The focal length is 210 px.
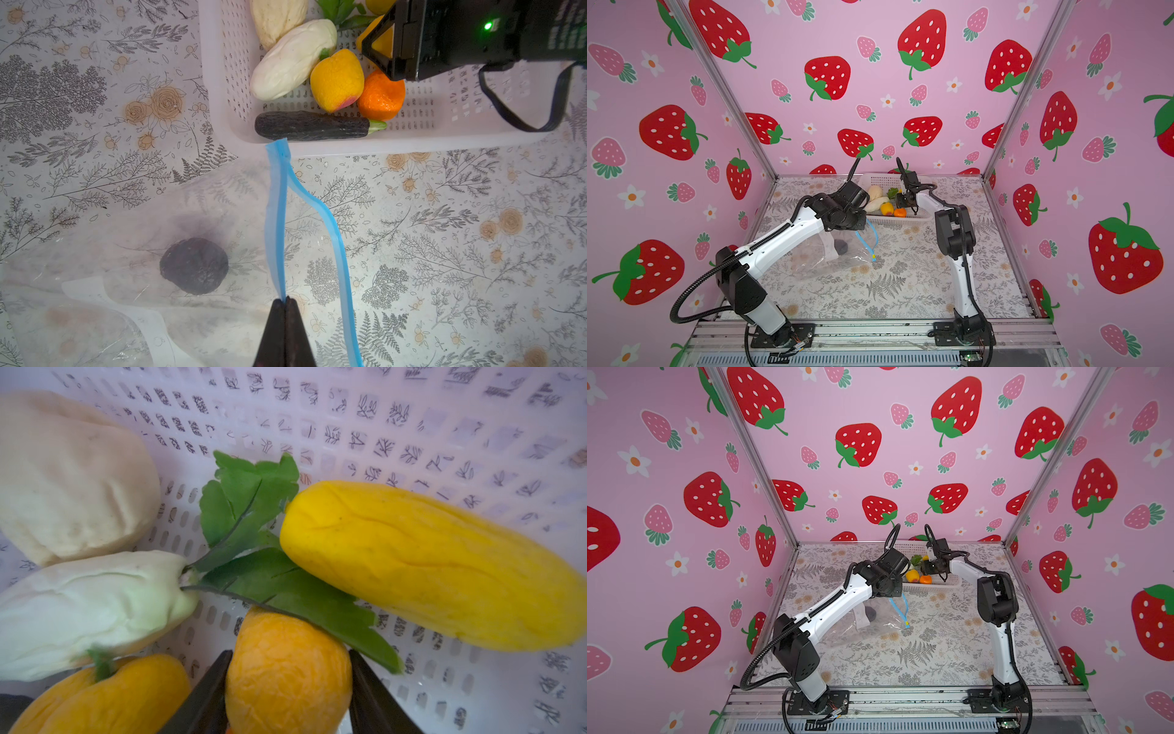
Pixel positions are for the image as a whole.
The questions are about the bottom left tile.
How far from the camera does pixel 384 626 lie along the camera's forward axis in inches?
4.57

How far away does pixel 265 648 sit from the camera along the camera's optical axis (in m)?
0.074

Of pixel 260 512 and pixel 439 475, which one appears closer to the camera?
pixel 439 475

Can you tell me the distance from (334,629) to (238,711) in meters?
0.044

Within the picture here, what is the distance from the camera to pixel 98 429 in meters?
0.093

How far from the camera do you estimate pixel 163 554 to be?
106mm

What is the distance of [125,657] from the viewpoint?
0.098 metres

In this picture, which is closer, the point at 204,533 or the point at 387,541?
the point at 387,541

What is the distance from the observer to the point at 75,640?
0.092 metres

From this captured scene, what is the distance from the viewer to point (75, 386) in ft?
0.369

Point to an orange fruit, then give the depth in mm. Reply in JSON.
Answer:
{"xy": [286, 685], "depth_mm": 67}

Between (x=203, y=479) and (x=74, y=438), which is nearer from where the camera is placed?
(x=74, y=438)

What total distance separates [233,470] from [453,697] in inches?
6.57

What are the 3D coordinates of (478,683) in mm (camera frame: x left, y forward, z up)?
(-98, 108, -68)

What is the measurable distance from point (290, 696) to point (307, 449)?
0.306 feet

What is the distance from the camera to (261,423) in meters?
0.094

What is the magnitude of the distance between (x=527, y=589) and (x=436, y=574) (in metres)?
0.030

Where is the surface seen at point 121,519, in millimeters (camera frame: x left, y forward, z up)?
(85, 104, 12)
